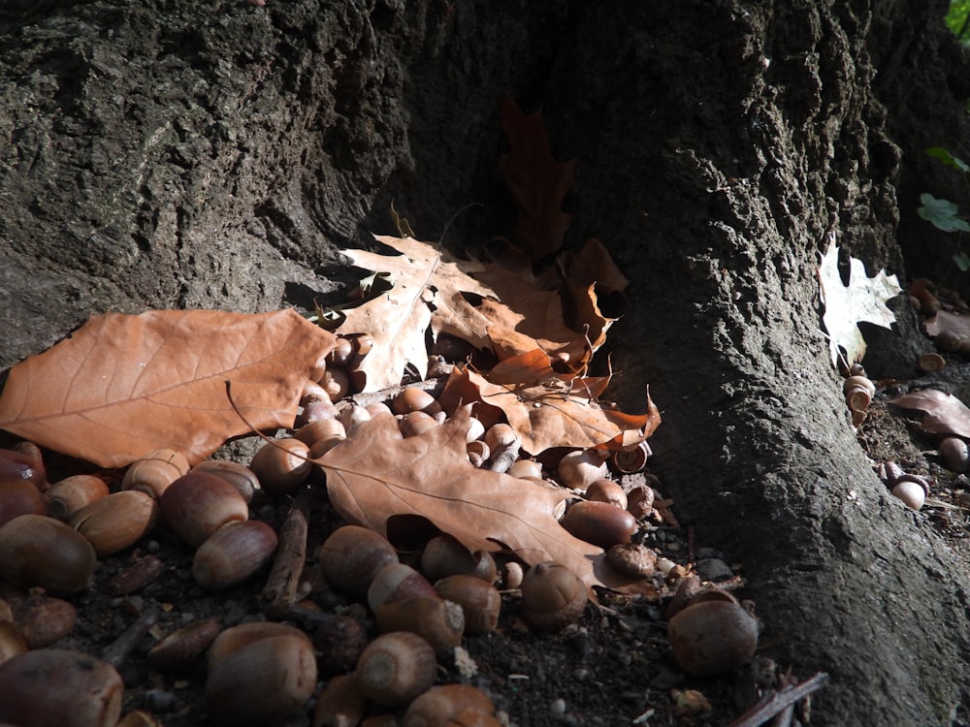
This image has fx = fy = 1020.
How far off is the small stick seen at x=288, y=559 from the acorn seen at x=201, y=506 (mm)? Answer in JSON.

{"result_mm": 26}

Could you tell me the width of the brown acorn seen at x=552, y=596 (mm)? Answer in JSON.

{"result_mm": 16}

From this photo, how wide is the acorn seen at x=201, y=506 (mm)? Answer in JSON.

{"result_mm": 21}

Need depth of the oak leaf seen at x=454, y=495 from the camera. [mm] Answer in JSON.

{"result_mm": 260}

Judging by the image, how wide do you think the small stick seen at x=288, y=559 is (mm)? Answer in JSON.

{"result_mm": 7}

